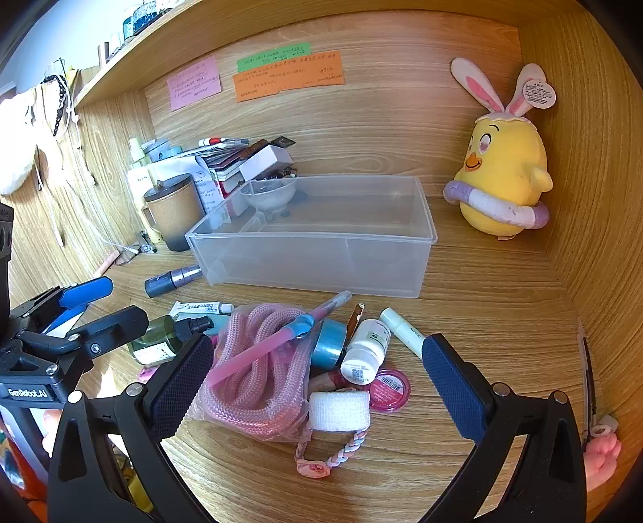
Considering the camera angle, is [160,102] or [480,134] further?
[160,102]

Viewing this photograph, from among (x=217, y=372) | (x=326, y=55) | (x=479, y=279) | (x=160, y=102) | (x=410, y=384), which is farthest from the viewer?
(x=160, y=102)

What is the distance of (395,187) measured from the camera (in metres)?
0.316

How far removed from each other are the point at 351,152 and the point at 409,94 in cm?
15.0

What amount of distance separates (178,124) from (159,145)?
6.4 centimetres

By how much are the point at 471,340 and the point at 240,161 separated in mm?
431

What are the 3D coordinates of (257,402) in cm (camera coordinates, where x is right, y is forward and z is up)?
(-3.8, 13.8, -8.6)

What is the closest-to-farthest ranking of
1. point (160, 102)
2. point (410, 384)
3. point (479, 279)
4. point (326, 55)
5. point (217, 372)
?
point (217, 372) < point (410, 384) < point (479, 279) < point (326, 55) < point (160, 102)

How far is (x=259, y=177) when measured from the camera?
1.332 feet

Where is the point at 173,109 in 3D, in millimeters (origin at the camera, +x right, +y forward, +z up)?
(-326, 408, 357)

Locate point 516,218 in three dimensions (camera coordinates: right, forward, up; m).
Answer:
(0.222, 0.207, 0.054)

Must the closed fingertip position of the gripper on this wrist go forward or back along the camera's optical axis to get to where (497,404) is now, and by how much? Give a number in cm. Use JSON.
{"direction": "back", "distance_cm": 7.8}

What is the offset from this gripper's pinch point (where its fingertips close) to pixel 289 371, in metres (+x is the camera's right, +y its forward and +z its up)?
(-0.020, 0.029, -0.035)

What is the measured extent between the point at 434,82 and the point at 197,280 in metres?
0.471

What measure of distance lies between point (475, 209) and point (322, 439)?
0.927 ft

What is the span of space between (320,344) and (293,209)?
259 millimetres

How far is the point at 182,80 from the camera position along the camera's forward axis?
0.360 m

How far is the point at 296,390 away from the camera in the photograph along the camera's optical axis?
5.71 inches

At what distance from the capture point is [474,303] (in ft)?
0.706

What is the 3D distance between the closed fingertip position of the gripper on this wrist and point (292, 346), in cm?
5.7

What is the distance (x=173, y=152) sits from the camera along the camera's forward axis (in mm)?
451

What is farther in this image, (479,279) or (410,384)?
(479,279)

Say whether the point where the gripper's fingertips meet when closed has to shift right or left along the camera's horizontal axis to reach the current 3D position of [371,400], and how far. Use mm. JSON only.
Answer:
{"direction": "right", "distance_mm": 37}

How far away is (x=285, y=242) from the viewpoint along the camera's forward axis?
226 mm

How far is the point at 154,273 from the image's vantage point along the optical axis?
0.345 metres

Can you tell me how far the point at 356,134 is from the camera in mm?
381
